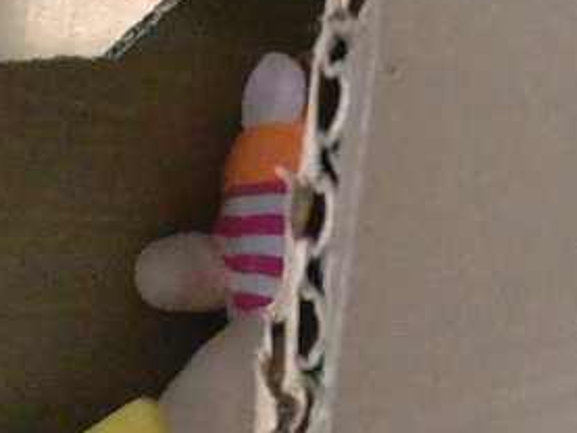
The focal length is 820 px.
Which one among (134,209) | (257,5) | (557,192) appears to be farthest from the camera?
(257,5)

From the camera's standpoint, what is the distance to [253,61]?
0.259 meters

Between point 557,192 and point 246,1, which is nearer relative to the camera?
point 557,192

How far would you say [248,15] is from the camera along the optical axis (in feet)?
0.840

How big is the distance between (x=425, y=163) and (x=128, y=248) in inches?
5.61

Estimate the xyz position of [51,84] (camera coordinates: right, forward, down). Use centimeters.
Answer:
(-6.3, 21.1, -3.5)

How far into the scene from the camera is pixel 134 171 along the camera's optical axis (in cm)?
23.4

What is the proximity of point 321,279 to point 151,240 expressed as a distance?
186mm

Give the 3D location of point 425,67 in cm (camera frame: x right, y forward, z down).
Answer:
(1.9, 11.1, -2.1)

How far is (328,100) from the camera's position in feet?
0.212

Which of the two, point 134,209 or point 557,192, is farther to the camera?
point 134,209

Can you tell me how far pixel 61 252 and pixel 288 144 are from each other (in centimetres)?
7.1

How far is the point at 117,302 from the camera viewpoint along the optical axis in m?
0.245

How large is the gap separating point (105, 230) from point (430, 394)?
13.1 centimetres

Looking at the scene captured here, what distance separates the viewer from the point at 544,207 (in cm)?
15.3

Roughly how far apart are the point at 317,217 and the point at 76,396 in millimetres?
196

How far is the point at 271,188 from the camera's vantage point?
0.780 ft

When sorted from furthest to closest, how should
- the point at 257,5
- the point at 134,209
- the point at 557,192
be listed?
1. the point at 257,5
2. the point at 134,209
3. the point at 557,192

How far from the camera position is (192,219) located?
9.94 inches

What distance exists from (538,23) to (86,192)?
0.133m

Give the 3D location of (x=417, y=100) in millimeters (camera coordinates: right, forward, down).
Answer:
(18, 111, -16)

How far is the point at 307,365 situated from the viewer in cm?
6.5
